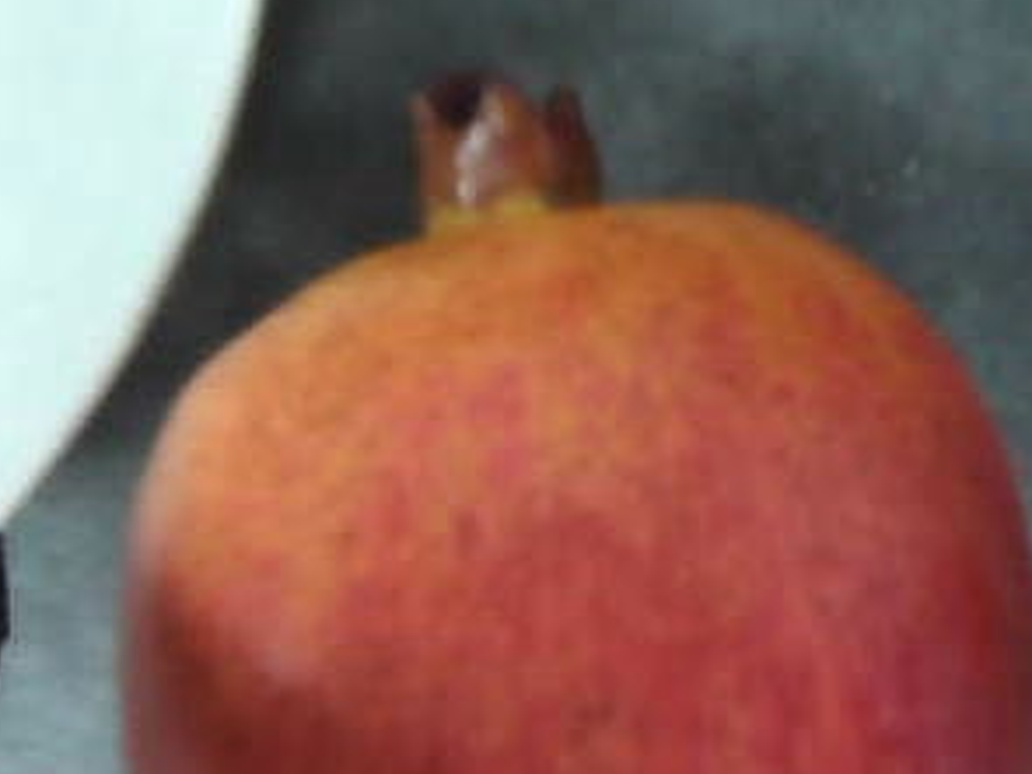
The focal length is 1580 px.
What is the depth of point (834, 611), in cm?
10.5
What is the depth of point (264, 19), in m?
0.176
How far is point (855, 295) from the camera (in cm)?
12.3
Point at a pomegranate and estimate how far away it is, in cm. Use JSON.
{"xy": [585, 660], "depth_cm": 10.1}
